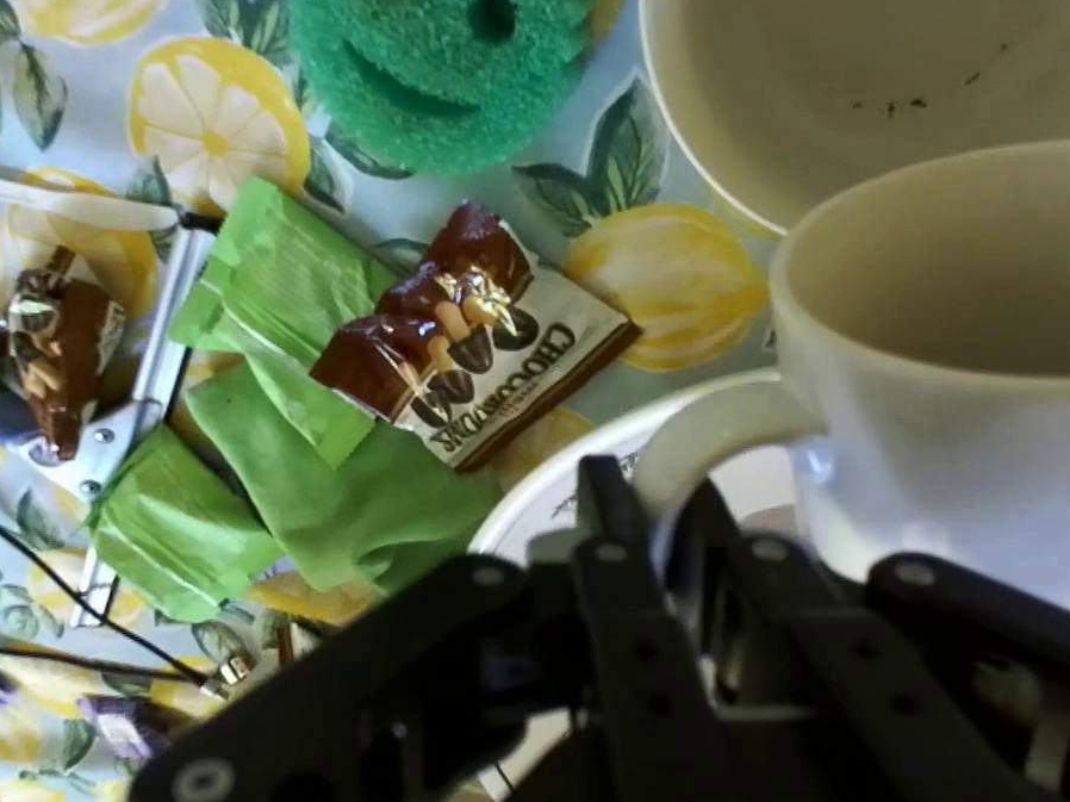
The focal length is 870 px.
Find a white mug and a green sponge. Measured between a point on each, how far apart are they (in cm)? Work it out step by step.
White mug: pixel (1011, 499), depth ≈ 12.6 cm
Green sponge: pixel (437, 84), depth ≈ 29.2 cm
Gap in the image plane ≈ 15.2 cm
Depth gap = 29.2 - 12.6 = 16.6 cm
Distance = √(gap in the image plane² + depth gap²) = √(15.2² + 16.6²) = 22.5 cm
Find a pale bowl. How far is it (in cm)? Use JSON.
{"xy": [734, 107], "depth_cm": 26.6}
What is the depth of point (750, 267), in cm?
33.0
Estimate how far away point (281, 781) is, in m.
0.084
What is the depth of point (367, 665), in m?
0.099
